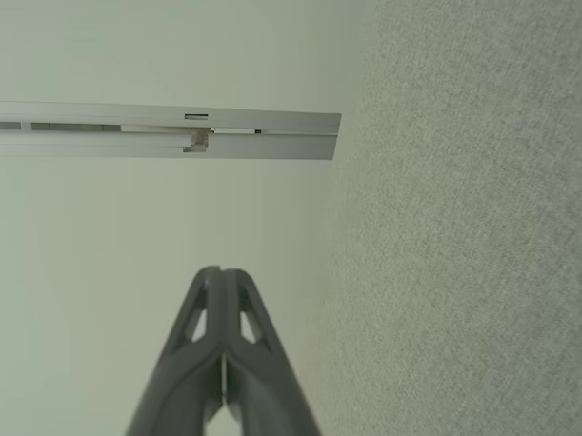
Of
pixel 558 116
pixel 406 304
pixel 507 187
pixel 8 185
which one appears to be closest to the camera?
pixel 558 116

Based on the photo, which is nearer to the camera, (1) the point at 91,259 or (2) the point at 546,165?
(2) the point at 546,165

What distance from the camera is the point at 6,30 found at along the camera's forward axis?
0.52 meters

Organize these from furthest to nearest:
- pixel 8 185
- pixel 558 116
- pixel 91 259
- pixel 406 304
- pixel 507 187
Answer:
pixel 91 259, pixel 8 185, pixel 406 304, pixel 507 187, pixel 558 116

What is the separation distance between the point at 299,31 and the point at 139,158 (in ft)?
0.84

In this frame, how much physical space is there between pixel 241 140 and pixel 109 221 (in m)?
0.22

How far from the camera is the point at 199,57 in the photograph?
57.8 cm

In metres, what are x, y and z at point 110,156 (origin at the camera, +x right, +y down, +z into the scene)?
(-0.244, -0.085, 0.615)

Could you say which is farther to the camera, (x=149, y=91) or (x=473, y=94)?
(x=149, y=91)

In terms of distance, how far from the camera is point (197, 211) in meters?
0.66

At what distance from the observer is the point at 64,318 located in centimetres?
68.0

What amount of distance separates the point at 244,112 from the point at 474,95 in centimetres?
43.1

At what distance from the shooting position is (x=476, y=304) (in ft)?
0.74

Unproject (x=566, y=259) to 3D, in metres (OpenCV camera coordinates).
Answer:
(0.094, 0.015, 0.180)

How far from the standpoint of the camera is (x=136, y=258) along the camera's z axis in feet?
2.17

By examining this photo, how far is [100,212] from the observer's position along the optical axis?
622 mm

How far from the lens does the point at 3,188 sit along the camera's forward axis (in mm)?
580

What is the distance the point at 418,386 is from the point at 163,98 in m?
0.47

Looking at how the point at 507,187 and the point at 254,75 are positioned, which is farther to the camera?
the point at 254,75

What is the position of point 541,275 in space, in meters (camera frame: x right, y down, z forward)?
(0.091, 0.022, 0.190)

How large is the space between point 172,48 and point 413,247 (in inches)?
16.51

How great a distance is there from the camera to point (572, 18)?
18.2 cm

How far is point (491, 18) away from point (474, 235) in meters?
0.10
